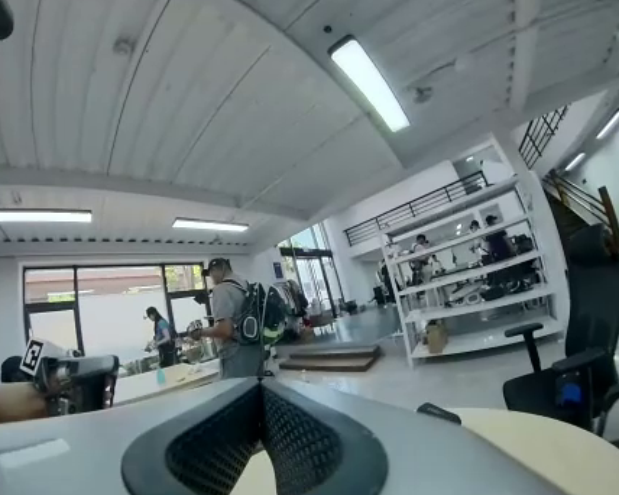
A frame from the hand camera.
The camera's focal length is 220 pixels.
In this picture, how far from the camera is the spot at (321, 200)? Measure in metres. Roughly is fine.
~4.04 m
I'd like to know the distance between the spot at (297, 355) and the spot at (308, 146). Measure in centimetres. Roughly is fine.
~372 cm
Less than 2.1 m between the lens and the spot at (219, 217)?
no
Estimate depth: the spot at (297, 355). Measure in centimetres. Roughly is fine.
~410 cm
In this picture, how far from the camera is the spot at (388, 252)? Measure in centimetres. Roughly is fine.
~299 cm
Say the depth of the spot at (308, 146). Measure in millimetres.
~2510 mm
